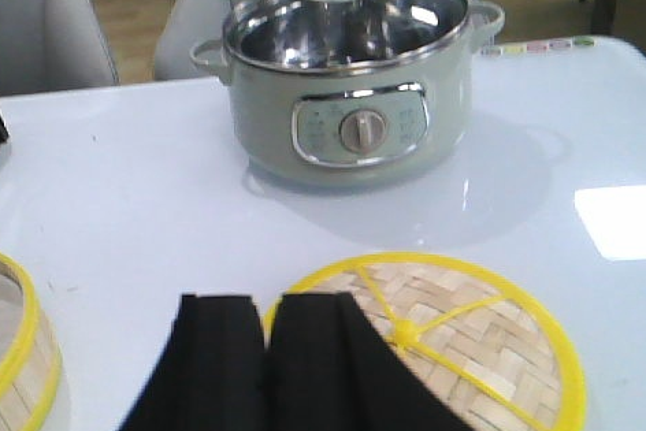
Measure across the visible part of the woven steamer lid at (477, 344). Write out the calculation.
Physical span ≈ 19.3 cm
Edges: (360, 257), (582, 422)
Span in the image = √((582 − 360)² + (422 − 257)²) = 277 px
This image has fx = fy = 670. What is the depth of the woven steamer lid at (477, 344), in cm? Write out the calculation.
Distance = focal length × physical span ÷ span in the image = 670 × 19.3 ÷ 277 = 46.7 cm
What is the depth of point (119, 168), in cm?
74.8
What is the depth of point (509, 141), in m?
0.693
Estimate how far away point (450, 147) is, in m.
0.647
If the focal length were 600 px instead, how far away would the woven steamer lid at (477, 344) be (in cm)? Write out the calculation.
Distance = focal length × physical span ÷ span in the image = 600 × 19.3 ÷ 277 = 41.8 cm
